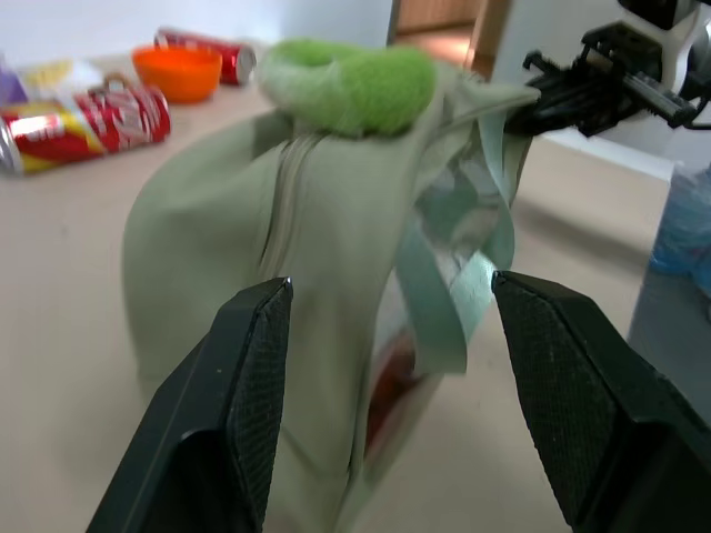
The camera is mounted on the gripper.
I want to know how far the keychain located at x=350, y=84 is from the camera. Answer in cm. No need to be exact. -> 13 cm.
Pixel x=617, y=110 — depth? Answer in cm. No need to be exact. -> 27 cm.
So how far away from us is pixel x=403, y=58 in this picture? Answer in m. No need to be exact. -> 0.13 m.
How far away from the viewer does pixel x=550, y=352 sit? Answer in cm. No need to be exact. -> 7 cm.
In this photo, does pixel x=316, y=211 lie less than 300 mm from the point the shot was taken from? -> Yes.
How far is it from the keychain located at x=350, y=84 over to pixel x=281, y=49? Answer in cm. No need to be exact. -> 3 cm.
